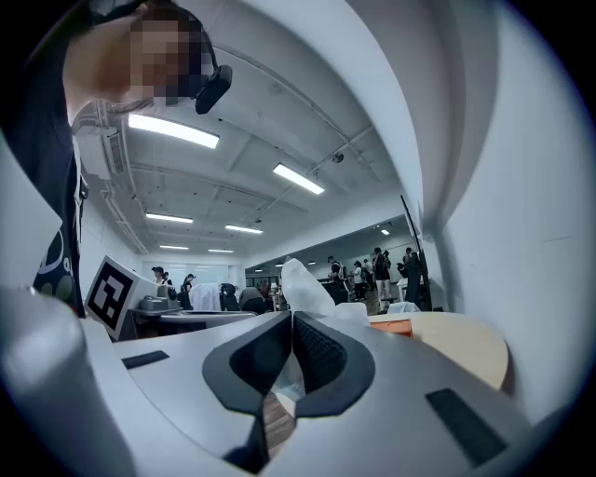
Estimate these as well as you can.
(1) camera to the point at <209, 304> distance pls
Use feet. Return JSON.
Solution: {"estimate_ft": 4.4}
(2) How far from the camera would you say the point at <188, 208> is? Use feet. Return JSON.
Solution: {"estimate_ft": 11.8}
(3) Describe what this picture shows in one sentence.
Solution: A fisheye view from a gripper with dark jaws shows a white, crumpled-looking item just beyond the jaws, a round-edged light wooden table, a person with a blurred face leaning in at the upper left, and other people in the background of a bright room.
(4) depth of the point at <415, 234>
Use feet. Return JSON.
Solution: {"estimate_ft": 3.3}
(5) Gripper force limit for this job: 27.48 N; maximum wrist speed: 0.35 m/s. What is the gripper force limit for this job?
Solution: 27.48 N
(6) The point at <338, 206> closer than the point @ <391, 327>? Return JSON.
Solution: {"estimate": false}
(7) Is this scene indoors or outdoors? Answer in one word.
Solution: Indoors
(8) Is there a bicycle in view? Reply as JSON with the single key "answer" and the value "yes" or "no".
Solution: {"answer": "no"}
